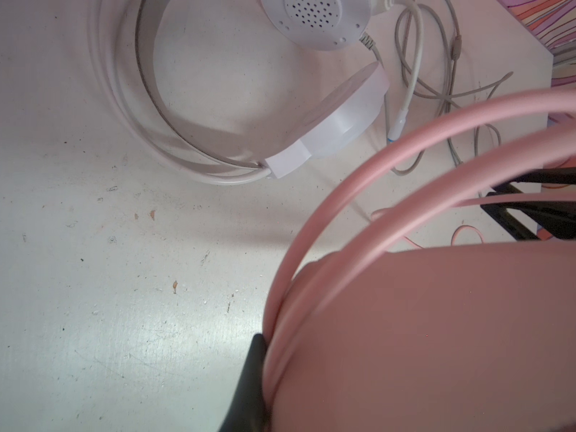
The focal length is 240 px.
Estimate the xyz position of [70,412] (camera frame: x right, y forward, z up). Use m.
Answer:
(-0.172, 0.179, -0.144)

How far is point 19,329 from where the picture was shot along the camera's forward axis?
0.160 meters

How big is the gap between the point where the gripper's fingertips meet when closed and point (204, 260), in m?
0.149

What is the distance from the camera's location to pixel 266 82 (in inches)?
9.67

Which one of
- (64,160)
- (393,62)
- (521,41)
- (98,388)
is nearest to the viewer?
(64,160)

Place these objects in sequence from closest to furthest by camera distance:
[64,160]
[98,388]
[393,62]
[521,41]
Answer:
1. [64,160]
2. [98,388]
3. [393,62]
4. [521,41]

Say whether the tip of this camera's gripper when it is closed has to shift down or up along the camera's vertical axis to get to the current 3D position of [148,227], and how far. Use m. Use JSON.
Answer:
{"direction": "up", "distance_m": 0.040}

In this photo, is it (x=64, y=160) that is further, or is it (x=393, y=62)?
(x=393, y=62)

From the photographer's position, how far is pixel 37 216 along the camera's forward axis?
16.1cm

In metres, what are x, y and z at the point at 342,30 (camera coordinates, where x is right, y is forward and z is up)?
(0.049, 0.221, 0.157)

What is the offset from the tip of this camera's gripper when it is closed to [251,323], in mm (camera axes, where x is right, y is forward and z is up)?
(-30, 159, -56)

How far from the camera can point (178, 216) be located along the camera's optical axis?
8.28 inches

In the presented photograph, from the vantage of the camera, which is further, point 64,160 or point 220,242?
point 220,242

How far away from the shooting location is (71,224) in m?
0.171

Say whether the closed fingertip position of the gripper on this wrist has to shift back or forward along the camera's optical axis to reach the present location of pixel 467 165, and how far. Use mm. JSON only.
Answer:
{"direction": "back", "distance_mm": 39}

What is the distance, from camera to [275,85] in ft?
0.822

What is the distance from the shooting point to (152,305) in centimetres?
20.4

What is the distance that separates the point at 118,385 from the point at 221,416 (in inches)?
4.14

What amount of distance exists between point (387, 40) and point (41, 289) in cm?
44.5

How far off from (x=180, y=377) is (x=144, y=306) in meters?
0.074

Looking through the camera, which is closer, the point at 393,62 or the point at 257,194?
the point at 257,194

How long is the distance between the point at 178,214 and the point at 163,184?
28mm

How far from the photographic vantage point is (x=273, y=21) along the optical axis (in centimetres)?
23.8

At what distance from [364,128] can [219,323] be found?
0.213 metres

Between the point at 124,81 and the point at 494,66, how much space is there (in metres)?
0.603

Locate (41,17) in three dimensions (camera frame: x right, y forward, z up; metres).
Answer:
(-0.175, 0.155, 0.132)

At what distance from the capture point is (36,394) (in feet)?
0.549
